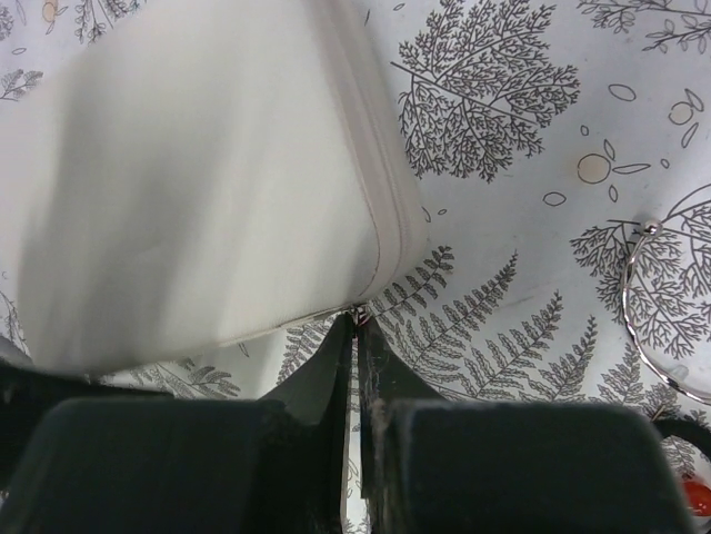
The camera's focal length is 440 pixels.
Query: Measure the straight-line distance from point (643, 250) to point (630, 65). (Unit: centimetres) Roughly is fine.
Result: 5
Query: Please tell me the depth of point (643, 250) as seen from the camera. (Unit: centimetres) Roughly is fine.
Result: 13
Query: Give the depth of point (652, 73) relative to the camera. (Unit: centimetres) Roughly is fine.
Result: 12
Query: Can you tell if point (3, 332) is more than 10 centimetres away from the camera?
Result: Yes.
